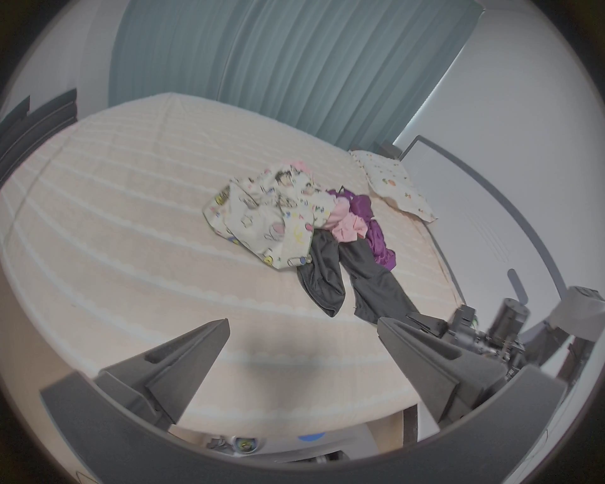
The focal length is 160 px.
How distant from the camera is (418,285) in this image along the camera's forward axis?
45.4 cm

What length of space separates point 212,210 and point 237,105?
5.024 ft

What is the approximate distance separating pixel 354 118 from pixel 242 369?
5.856 ft

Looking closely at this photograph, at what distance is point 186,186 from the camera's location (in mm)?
314

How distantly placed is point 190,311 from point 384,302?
13.90 inches

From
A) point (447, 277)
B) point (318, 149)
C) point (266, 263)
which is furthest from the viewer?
point (318, 149)

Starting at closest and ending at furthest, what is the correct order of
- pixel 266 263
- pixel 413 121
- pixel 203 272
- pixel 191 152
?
pixel 203 272 < pixel 266 263 < pixel 191 152 < pixel 413 121

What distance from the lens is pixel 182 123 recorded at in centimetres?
49.0

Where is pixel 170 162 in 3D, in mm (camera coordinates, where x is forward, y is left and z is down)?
(335, 348, -212)

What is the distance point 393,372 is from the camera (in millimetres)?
241

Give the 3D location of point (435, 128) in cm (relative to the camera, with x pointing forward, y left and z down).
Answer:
(85.9, -101.5, -86.2)

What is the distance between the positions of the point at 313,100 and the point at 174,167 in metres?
1.38

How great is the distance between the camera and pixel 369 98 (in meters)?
1.08

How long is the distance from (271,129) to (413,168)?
101.5cm

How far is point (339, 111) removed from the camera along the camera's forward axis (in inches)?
47.04

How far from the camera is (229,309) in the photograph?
8.49 inches

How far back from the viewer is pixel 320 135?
1374 mm

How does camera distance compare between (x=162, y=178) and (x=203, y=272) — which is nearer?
(x=203, y=272)

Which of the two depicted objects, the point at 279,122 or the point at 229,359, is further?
the point at 279,122

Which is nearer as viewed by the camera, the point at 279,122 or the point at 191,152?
the point at 191,152

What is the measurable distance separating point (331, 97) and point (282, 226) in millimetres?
1496

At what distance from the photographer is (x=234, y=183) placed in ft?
0.94

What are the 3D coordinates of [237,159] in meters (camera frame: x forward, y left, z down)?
(0.461, 0.204, -0.260)
